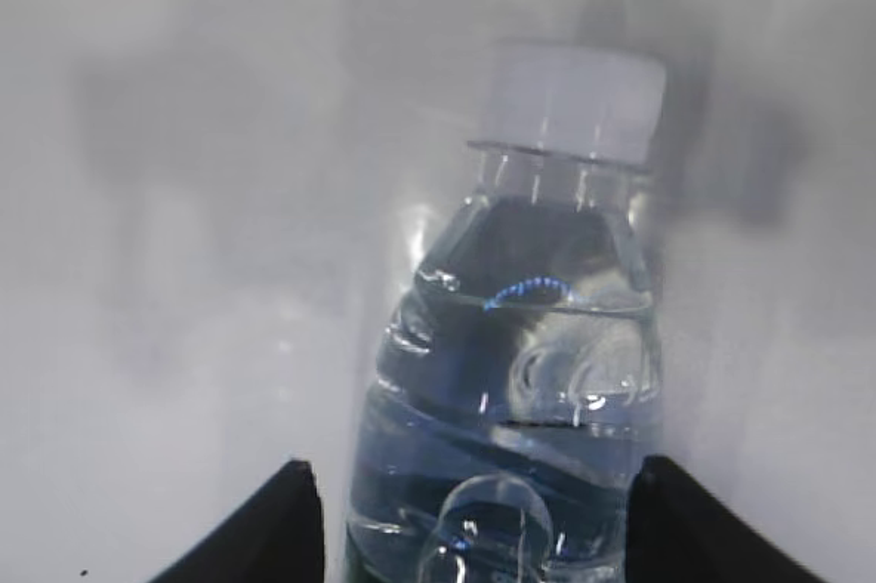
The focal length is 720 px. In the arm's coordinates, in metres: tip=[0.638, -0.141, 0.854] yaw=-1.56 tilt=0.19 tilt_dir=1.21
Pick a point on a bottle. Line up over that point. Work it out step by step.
Bottle: at (511, 400)
Where the gripper would land: (468, 477)
Offset right in the image ≈ 0.006 m
Offset up in the image ≈ 0.011 m
Image right, in the arm's axes = (cos(yaw), sin(yaw)) = (cos(-1.56), sin(-1.56)) = (0.011, -1.000)
Image up, in the arm's axes = (-sin(yaw), cos(yaw)) = (1.000, 0.011)
Move = offset right × image right + offset up × image up = 0.006 × (0.011, -1.000) + 0.011 × (1.000, 0.011) = (0.011, -0.006) m
Goal = tip + move = (0.638, -0.141) + (0.011, -0.006) = (0.649, -0.147) m
Distance to move = √(0.011² + (-0.006)²) = 0.013 m
Lined up before the move (within 0.02 m)? 0.013 < 0.02, so yes
